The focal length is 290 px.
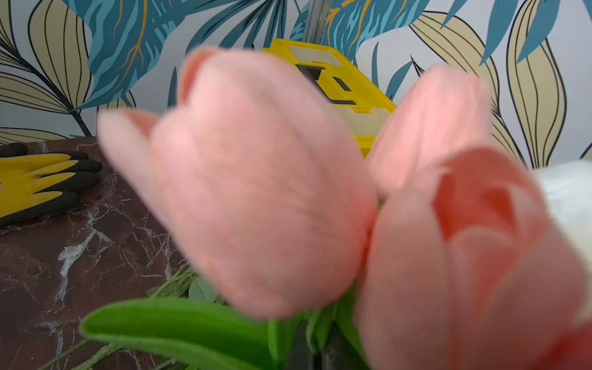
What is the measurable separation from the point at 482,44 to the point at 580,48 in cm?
10.9

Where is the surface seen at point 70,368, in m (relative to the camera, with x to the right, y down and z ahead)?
(-0.207, 0.157, 0.295)

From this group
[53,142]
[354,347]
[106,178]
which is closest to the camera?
[354,347]

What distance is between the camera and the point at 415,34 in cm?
46.6

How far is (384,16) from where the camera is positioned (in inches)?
20.05

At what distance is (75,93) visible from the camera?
20.81 inches

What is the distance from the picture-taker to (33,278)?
345mm

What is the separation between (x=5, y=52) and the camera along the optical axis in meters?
0.453

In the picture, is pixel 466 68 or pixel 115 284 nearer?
pixel 115 284

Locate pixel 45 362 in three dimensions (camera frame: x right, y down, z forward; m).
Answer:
(-0.229, 0.151, 0.295)

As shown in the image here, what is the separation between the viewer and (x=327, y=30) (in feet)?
2.097

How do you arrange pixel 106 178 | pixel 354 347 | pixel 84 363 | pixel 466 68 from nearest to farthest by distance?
1. pixel 354 347
2. pixel 84 363
3. pixel 466 68
4. pixel 106 178

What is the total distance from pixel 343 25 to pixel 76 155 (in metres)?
0.524

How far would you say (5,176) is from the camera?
405 millimetres

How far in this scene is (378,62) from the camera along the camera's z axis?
539 mm

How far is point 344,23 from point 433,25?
0.682 ft

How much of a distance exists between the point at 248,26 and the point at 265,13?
0.148ft

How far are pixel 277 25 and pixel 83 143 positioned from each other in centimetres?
42.0

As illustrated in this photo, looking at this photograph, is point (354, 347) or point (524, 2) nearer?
point (354, 347)

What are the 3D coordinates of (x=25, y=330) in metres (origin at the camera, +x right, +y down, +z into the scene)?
(-0.260, 0.130, 0.311)

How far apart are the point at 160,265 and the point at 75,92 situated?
13.97 inches

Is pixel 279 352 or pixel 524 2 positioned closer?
pixel 279 352

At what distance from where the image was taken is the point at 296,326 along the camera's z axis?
0.088m
